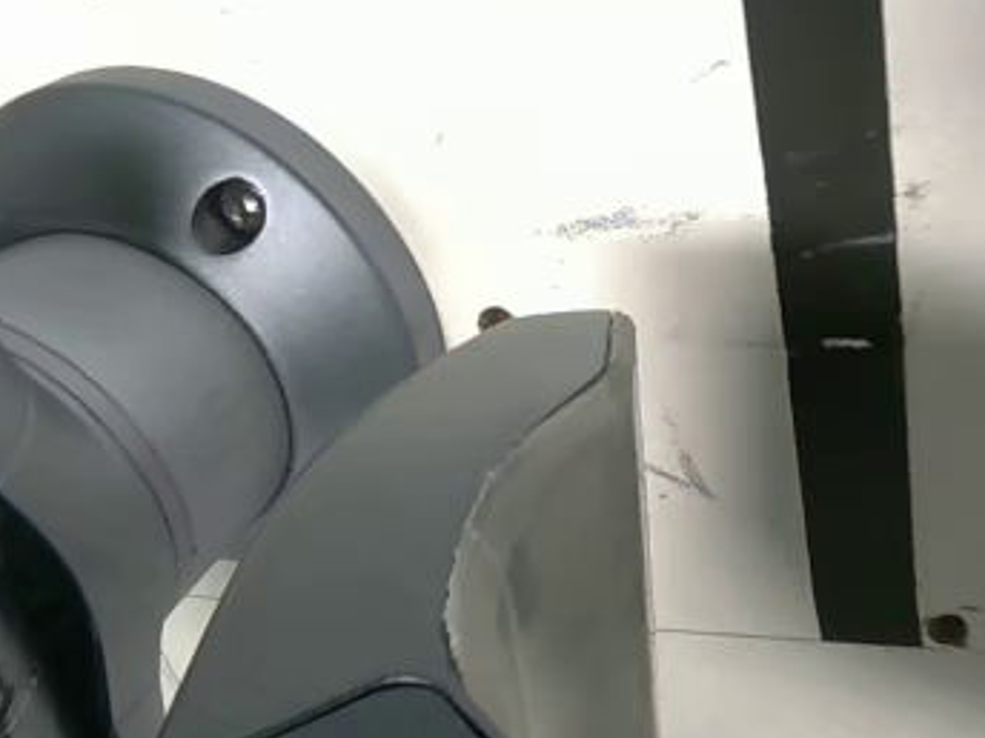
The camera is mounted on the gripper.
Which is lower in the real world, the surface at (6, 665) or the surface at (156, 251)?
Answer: surface at (156, 251)
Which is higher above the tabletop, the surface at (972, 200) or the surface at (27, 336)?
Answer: surface at (27, 336)
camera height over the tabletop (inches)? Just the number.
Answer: 6.7
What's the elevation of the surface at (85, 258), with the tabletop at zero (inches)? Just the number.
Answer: 1.2
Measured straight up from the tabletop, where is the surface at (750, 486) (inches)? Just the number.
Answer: 0.0
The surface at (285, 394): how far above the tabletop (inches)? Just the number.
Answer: 0.8
